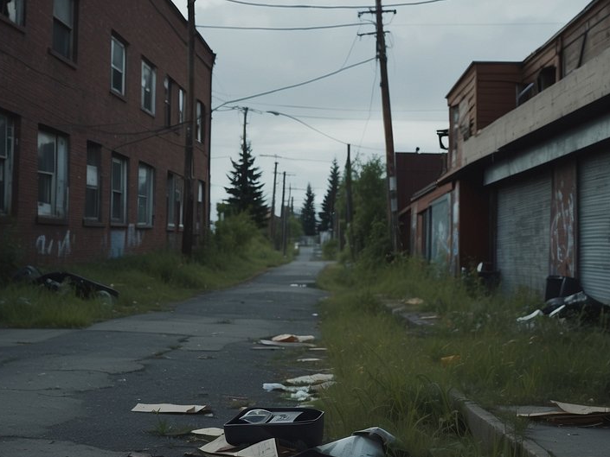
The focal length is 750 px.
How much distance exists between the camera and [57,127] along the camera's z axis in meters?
16.5

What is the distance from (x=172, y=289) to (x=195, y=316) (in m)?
4.96

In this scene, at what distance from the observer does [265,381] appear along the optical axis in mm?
7056

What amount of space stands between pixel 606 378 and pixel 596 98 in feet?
19.2

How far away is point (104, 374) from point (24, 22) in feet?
33.9

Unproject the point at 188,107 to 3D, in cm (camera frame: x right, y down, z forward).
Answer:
(-328, -340, 2159)

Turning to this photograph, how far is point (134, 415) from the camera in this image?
5438 millimetres

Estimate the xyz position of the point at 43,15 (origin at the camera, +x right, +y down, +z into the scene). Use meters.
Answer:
(-5.33, -4.36, 15.97)

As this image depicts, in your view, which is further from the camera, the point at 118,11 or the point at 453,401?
the point at 118,11

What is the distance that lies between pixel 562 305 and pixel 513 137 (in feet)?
18.3

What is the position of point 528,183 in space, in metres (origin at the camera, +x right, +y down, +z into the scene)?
(4.68, -0.94, 15.48)

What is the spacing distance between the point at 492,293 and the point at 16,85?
34.9 feet

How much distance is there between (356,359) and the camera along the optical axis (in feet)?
23.0

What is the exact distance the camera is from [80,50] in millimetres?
18013

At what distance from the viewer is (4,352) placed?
321 inches

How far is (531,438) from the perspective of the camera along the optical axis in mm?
4117

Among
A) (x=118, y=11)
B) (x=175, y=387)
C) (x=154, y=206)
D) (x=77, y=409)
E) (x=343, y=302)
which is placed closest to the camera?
(x=77, y=409)

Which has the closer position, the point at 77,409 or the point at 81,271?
the point at 77,409

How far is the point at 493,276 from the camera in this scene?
17.4 metres

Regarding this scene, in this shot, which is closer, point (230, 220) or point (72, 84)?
point (72, 84)

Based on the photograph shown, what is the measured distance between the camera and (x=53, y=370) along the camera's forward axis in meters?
7.15

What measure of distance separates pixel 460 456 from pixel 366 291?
1244 cm

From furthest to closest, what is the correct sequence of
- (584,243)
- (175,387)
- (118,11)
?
(118,11) → (584,243) → (175,387)
